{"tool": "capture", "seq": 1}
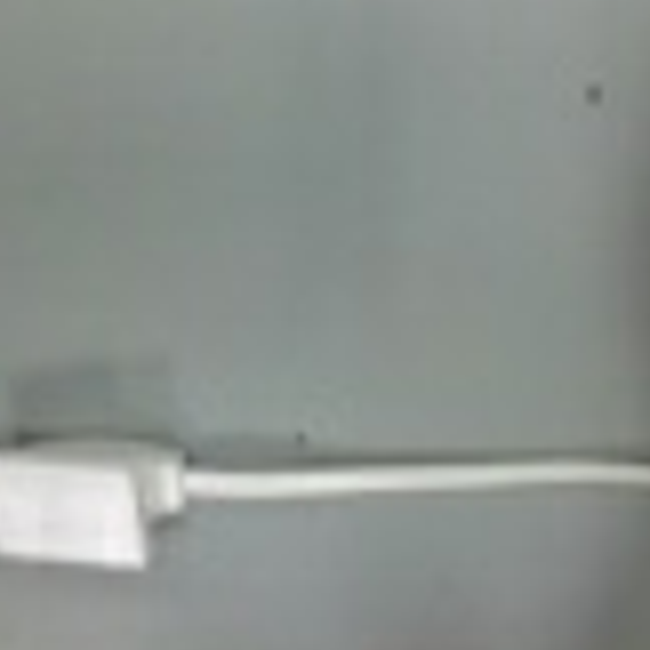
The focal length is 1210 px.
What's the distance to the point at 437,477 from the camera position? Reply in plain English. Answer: It's 13.4 inches away.
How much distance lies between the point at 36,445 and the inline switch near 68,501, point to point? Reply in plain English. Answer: roughly 1.0 inches
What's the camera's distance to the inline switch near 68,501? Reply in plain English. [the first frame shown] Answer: 12.8 inches from the camera.
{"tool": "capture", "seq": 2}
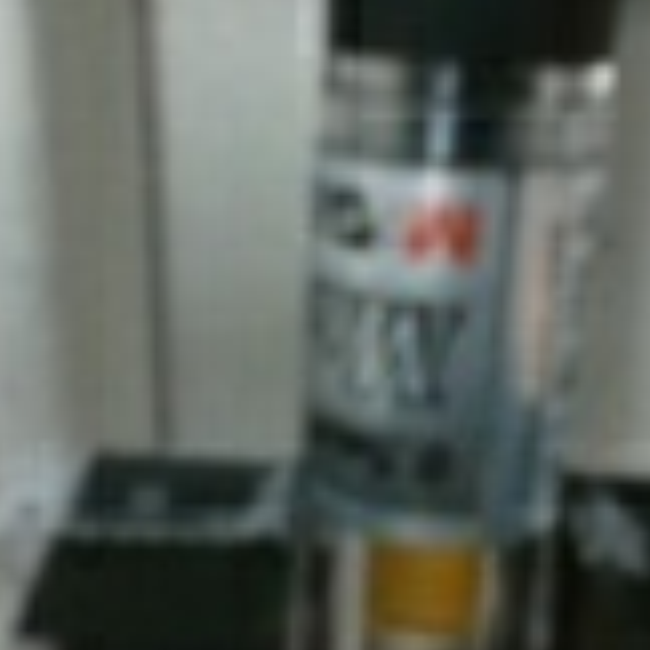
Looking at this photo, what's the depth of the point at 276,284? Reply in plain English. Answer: 3.6 inches, roughly.
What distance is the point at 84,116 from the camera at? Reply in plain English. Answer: Estimated at 3.1 inches.
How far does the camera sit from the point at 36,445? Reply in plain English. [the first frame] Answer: I'd say 13.5 inches.
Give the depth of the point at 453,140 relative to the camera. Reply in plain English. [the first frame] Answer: Roughly 12.3 inches.
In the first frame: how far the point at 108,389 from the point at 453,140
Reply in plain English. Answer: That's roughly 4.6 inches.
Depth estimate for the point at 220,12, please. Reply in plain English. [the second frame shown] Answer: 3.3 inches from the camera.
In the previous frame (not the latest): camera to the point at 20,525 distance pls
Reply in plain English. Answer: I'd say 13.0 inches.
